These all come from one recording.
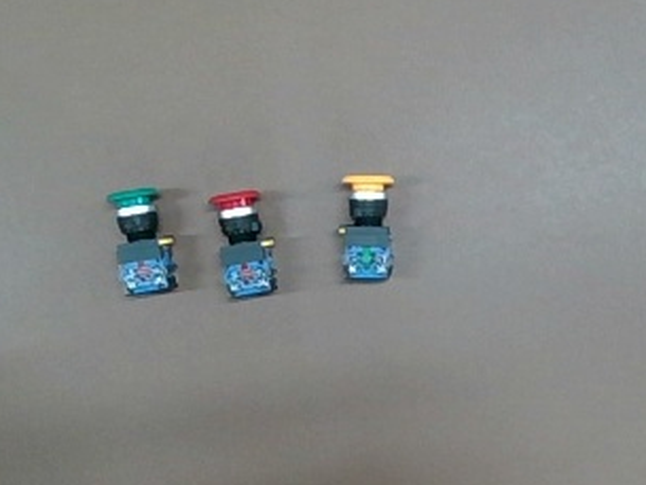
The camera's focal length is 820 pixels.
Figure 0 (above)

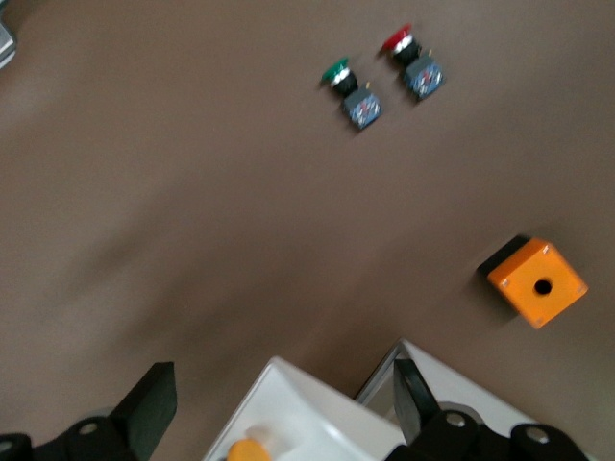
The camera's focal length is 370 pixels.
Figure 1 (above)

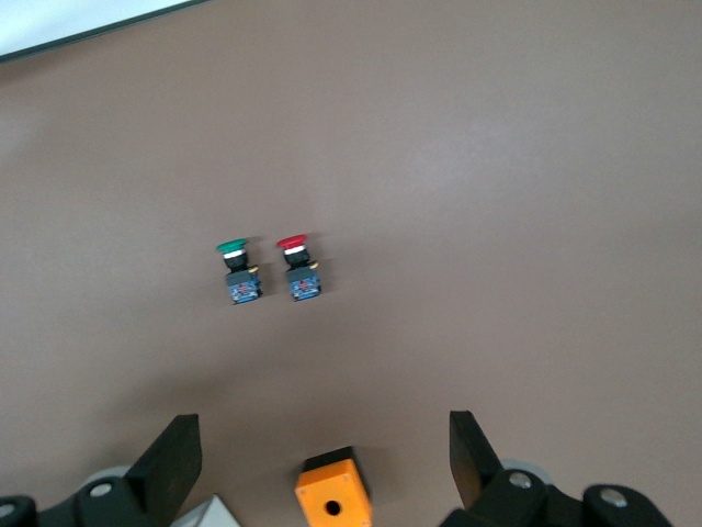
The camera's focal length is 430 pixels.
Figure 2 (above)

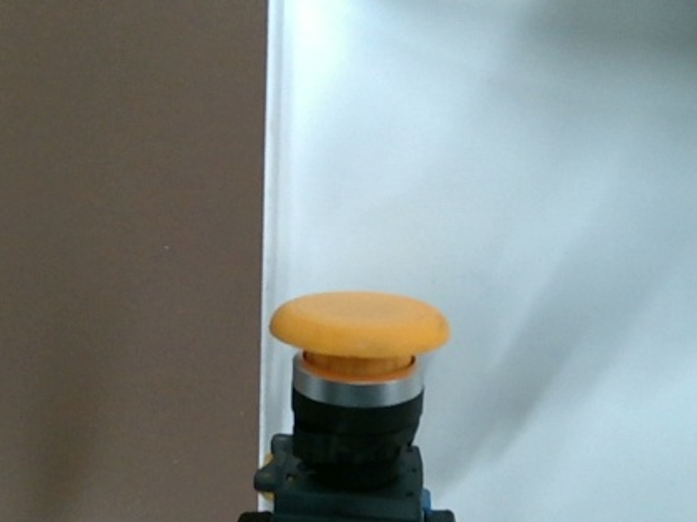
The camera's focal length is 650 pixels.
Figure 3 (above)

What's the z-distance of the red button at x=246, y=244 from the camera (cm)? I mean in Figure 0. 62.8 centimeters
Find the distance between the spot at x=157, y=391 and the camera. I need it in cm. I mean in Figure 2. 58.9 centimeters
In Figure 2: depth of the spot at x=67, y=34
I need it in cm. 52.6 centimeters
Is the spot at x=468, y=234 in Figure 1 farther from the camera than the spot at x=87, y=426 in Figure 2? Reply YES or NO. NO
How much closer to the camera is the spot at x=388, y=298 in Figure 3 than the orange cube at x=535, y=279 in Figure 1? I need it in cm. 25.9 centimeters
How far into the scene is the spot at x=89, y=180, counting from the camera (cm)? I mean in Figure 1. 48.4 centimeters
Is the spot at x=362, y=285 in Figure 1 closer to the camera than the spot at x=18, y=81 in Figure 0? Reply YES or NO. YES
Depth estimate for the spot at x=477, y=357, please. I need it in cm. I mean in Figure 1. 51.8 centimeters
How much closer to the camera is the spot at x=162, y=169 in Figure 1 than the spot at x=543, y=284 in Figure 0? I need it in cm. 14.0 centimeters
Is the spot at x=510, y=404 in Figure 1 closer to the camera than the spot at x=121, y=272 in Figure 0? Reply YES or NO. YES
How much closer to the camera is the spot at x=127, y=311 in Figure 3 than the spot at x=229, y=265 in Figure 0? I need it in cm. 28.7 centimeters
